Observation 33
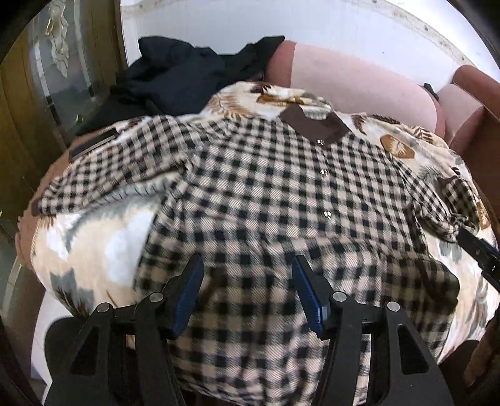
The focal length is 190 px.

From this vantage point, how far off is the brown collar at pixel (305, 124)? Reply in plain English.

About 38.6 centimetres.

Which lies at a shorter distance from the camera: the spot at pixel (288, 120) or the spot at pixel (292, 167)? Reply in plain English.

Should be the spot at pixel (292, 167).

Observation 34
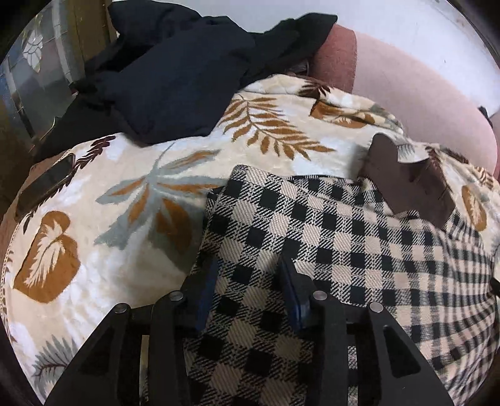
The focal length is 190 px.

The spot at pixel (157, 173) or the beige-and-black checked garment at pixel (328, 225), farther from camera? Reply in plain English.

The spot at pixel (157, 173), it's more distant.

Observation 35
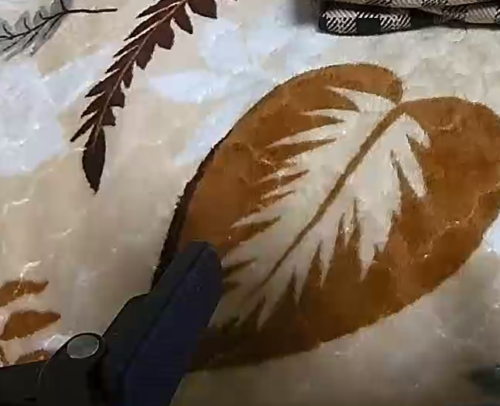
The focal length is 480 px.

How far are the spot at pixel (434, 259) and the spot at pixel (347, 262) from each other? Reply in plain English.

It comes to 3.1 centimetres.

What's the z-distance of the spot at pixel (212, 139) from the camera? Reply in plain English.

20.7 centimetres from the camera.

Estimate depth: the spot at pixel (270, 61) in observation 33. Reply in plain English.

Roughly 53.2 centimetres.

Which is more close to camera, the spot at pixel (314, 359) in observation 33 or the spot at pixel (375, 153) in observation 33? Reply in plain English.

The spot at pixel (314, 359) in observation 33 sits closer.

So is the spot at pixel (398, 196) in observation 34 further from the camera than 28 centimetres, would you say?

Nope

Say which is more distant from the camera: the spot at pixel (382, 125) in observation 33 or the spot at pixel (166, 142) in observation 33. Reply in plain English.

That's the spot at pixel (382, 125) in observation 33.

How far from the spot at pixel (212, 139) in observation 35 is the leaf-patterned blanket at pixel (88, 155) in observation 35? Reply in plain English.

approx 6.3 centimetres

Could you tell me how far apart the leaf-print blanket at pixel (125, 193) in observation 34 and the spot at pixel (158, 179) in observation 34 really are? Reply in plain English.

My estimate is 4.2 centimetres.

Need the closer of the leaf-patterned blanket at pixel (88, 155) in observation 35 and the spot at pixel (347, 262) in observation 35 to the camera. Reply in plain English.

The spot at pixel (347, 262) in observation 35, by the look of it.

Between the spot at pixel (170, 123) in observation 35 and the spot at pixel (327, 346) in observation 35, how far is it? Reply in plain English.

Roughly 11.9 centimetres.

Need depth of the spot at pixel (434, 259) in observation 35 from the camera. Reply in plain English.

That's 15.9 centimetres.

